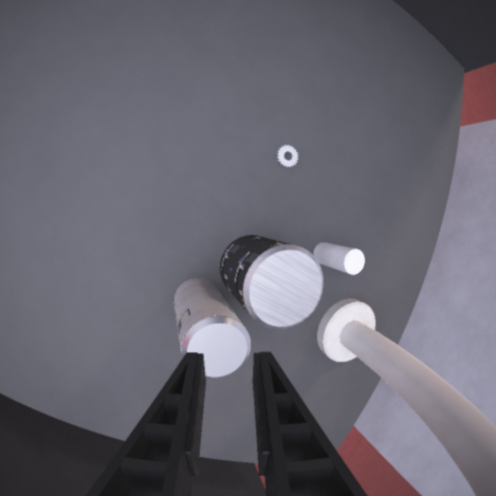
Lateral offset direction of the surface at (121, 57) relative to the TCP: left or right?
Left

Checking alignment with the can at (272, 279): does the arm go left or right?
Right

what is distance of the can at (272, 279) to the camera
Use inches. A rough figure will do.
Roughly 9 in

